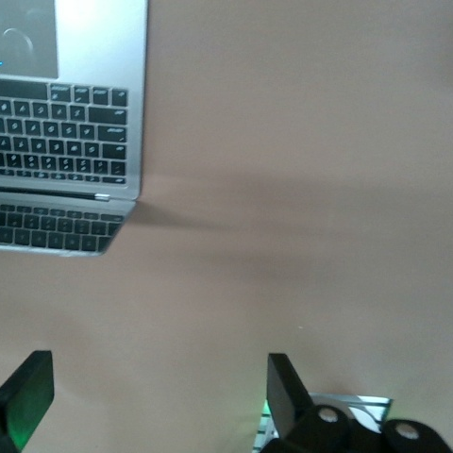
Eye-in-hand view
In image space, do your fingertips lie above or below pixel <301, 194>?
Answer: below
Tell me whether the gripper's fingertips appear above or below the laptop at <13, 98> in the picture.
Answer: below
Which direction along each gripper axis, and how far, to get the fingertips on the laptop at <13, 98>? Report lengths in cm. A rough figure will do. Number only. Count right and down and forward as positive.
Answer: [-17, -17, 23]
